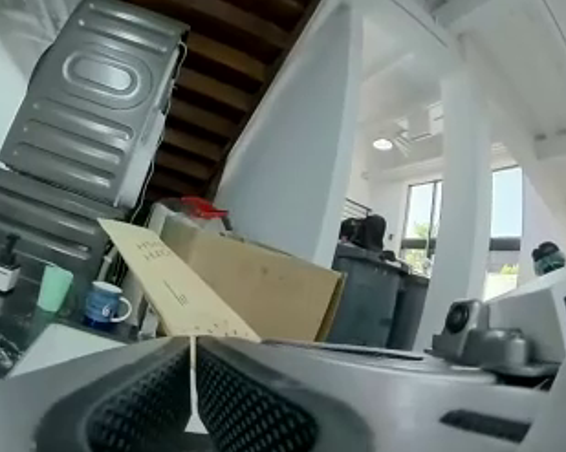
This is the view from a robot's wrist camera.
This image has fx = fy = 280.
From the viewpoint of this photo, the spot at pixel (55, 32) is 154.3 cm away.
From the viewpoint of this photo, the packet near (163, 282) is 15.6 cm away.
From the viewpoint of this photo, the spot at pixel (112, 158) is 80.6 cm away.
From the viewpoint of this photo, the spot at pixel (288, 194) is 150.5 cm away.
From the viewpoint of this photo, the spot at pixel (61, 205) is 71.3 cm away.
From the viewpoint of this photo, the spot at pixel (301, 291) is 87.6 cm away.
